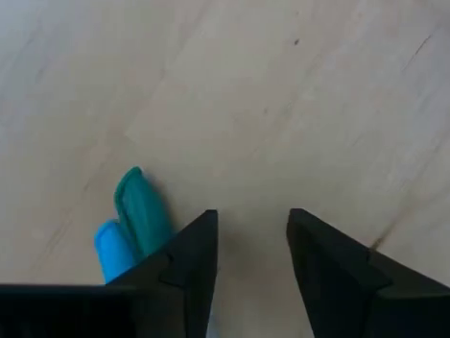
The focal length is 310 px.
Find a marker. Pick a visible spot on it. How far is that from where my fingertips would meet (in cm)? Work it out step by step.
Where the fingertips would meet: pixel (244, 223), depth: about 11.0 cm
Marker: pixel (134, 218), depth: about 10.9 cm
Ahead = object depth - fingertip depth = 10.9 - 11.0 = -0.1 cm
Right of the fingertips: about -3.9 cm
Down from the fingertips: about -0.2 cm
Total distance = sqrt(ahead^2 + right^2 + down^2) = sqrt((-0.1)^2 + (-3.9)^2 + (-0.2)^2) = 3.9 cm
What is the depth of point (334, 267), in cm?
6.9
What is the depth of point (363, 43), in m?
0.112
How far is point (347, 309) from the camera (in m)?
0.064
